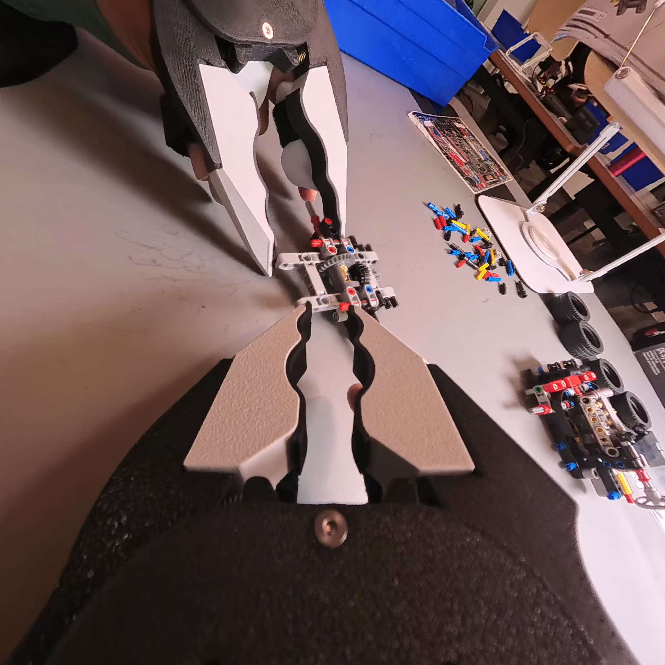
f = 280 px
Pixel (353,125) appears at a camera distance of 0.335 m.
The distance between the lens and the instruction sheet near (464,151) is 0.473 m.
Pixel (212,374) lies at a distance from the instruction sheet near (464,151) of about 0.565 m.
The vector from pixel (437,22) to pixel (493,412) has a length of 0.538 m.
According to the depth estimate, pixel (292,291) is 0.191 m from the camera.
